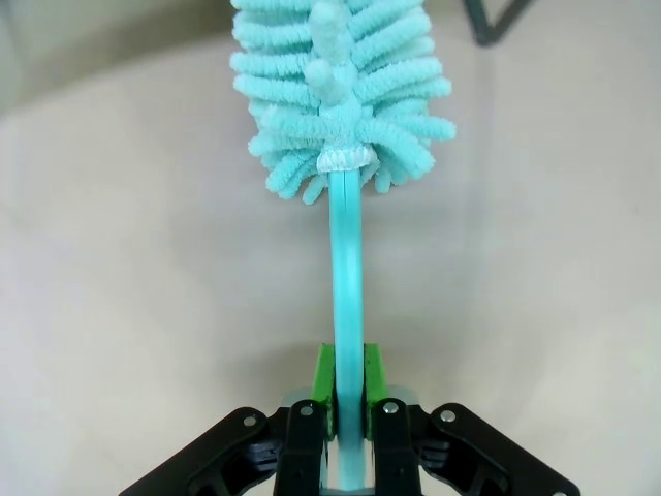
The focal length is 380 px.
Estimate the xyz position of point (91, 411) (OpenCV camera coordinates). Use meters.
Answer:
(-0.157, 0.105, 0.212)

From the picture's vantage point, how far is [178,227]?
0.632 ft

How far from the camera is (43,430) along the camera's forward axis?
0.223m

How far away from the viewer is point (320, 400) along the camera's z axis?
105 mm

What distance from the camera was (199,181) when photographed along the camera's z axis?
0.189 meters

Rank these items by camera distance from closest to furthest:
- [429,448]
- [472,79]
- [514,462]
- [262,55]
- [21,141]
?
[514,462]
[429,448]
[262,55]
[472,79]
[21,141]

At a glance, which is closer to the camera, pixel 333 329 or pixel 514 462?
pixel 514 462

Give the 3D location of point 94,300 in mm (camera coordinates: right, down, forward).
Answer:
(-139, 26, 204)

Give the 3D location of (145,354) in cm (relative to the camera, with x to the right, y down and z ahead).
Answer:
(-10.2, 5.7, 20.1)

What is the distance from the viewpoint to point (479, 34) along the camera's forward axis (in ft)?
0.535

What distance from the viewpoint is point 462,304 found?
175 mm

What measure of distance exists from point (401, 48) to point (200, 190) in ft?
0.404

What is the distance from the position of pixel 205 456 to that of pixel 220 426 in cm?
1.2

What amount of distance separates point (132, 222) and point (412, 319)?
0.161 meters

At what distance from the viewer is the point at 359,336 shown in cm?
12.0

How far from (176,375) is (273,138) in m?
0.146

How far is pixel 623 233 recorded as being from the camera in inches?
6.26

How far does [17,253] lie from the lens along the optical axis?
8.40 inches

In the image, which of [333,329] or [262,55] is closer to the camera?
[262,55]

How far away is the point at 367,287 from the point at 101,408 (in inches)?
7.56

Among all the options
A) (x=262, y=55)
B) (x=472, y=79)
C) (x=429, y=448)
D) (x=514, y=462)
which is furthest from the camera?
(x=472, y=79)

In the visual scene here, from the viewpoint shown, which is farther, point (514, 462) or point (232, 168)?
point (232, 168)

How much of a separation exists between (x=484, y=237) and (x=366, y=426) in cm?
11.0
